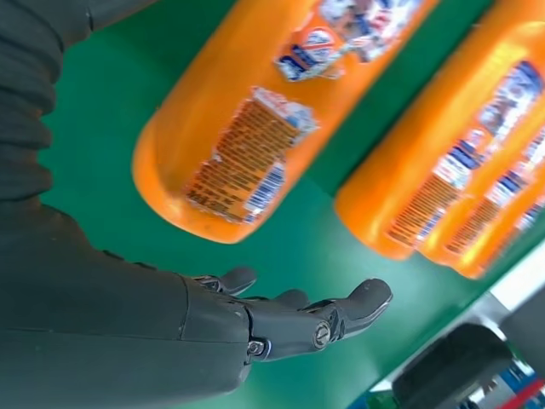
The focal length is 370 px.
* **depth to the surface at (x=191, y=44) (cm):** 21.9
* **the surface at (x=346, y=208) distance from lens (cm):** 30.4
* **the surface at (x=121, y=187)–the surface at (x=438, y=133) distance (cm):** 22.9
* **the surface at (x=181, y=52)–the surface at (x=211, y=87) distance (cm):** 6.2
